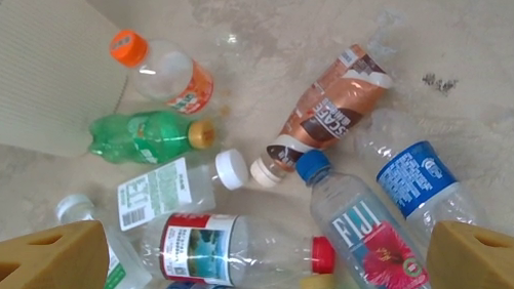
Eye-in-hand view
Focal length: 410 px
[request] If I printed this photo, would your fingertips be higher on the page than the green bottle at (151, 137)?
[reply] no
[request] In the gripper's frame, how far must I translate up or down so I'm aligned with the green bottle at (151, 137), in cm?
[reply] 17.0 cm down
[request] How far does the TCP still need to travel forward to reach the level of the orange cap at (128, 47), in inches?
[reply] 10.5 in
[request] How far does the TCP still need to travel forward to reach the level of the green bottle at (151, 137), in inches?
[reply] 12.0 in
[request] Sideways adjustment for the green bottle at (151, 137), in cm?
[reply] 12.8 cm to the left
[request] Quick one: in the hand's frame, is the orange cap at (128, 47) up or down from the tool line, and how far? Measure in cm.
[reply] 5.2 cm down
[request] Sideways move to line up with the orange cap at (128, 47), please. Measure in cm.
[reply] 12.4 cm to the left
